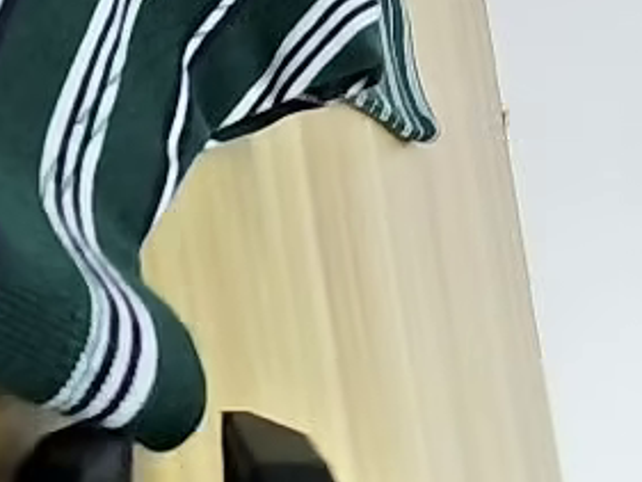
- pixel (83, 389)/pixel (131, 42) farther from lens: pixel (131, 42)
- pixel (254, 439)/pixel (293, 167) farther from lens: pixel (293, 167)
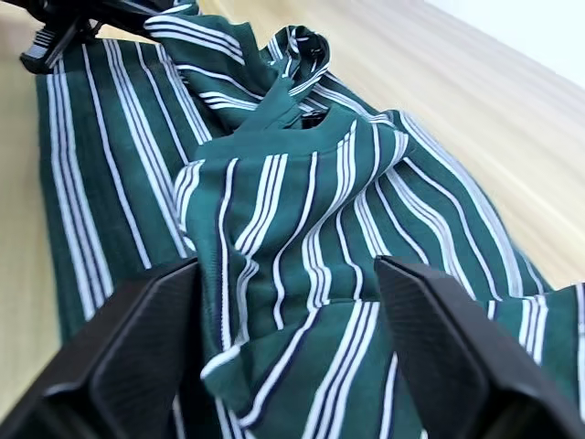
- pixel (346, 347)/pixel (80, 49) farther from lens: pixel (80, 49)
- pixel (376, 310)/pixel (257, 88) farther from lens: pixel (257, 88)
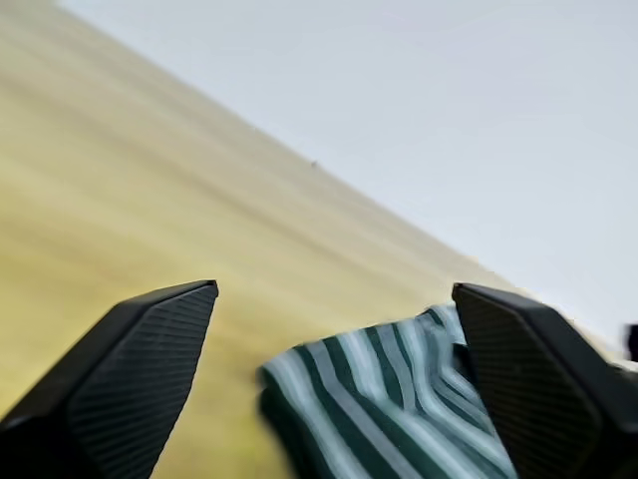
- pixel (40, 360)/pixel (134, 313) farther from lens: pixel (40, 360)
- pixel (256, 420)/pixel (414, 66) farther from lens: pixel (414, 66)
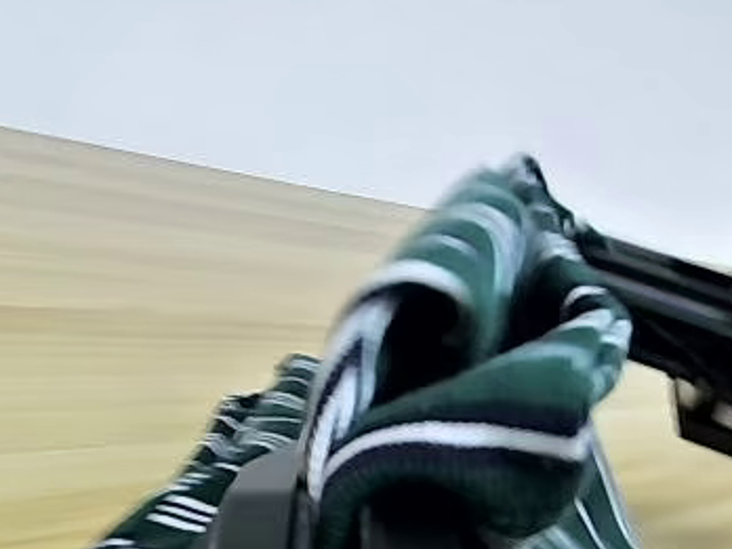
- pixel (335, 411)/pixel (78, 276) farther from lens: pixel (78, 276)
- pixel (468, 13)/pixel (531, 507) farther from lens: pixel (468, 13)
